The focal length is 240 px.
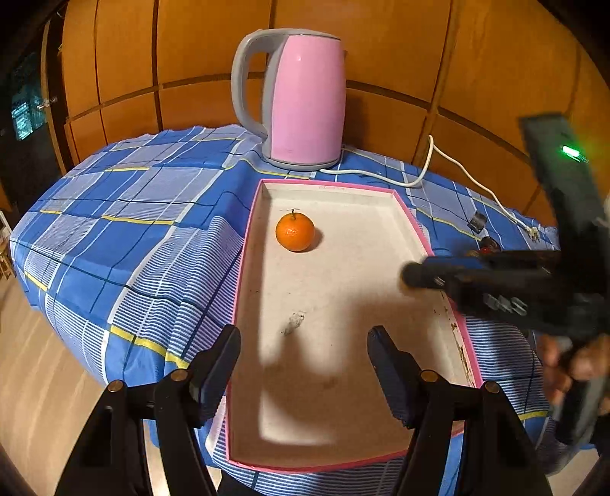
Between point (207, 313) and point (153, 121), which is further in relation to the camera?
point (153, 121)

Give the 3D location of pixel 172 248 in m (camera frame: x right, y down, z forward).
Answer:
(-0.148, -0.019, 0.236)

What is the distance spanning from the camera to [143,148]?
0.465 metres

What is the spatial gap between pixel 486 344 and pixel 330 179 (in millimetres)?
322

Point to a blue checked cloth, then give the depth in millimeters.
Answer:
(126,244), 237 millimeters

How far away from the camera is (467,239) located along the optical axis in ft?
1.036

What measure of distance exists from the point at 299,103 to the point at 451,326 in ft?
1.137

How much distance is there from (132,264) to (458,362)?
344 millimetres

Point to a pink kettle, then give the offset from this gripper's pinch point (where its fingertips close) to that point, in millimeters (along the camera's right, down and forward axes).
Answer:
(305,99), offset (3, -282, 154)

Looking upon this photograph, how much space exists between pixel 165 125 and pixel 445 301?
2.751 ft

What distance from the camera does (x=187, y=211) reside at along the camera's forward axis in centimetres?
28.6

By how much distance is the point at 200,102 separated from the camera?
1.619 feet

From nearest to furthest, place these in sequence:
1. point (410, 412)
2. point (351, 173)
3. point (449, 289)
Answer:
1. point (410, 412)
2. point (449, 289)
3. point (351, 173)

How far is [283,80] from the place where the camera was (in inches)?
10.38

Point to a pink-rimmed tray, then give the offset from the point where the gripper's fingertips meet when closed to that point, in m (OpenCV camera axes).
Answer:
(244, 275), offset (-0.049, -0.027, 0.061)

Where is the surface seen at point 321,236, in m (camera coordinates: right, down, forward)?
(0.021, -0.034, 0.264)

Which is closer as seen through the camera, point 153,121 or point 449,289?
point 449,289

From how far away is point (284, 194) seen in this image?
305 mm

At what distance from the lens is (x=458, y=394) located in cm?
6.3

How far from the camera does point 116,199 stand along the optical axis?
0.308 m
